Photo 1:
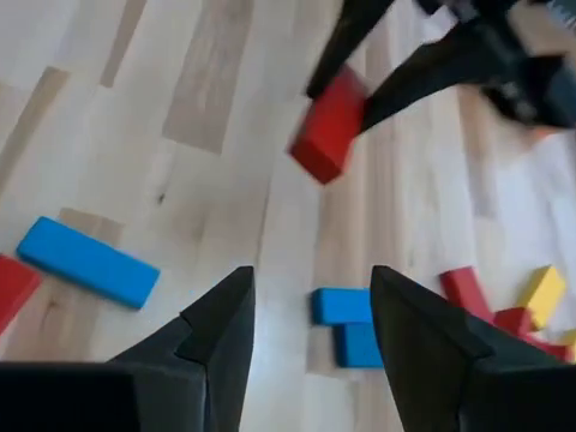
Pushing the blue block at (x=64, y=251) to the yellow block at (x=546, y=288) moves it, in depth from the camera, farther
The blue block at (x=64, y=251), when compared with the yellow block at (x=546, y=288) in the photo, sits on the left.
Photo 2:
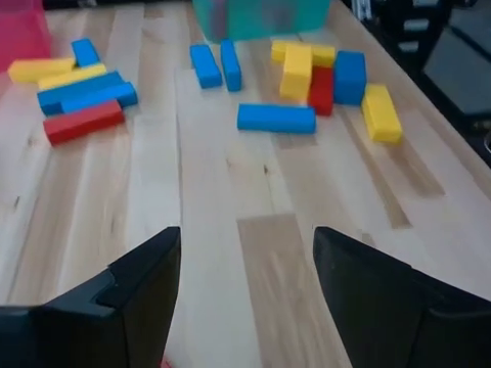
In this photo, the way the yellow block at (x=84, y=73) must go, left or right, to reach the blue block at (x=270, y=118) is right.
